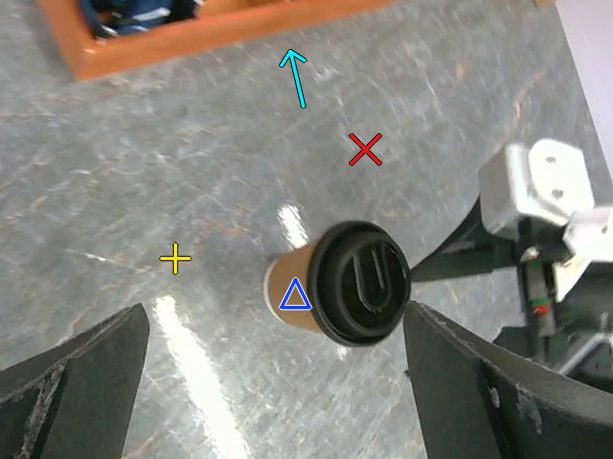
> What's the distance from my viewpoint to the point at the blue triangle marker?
349 millimetres or so.
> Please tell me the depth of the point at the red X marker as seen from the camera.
495 millimetres.
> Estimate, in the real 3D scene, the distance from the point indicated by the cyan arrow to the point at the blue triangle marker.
I get 239 millimetres.
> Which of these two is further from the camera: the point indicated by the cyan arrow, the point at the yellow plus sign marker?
The point indicated by the cyan arrow, it's more distant.
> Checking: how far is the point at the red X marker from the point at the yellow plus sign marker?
Somewhere around 226 millimetres.
